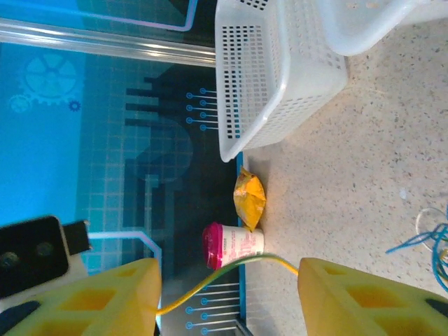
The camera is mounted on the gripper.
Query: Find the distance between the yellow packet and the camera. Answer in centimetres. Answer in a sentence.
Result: Along the camera's viewing axis, the yellow packet is 54 cm out.
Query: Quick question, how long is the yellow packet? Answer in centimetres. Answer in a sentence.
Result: At full length, the yellow packet measures close to 10 cm.
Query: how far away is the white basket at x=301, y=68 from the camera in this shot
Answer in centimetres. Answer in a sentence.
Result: From the viewpoint of this photo, the white basket at x=301, y=68 is 27 cm away.
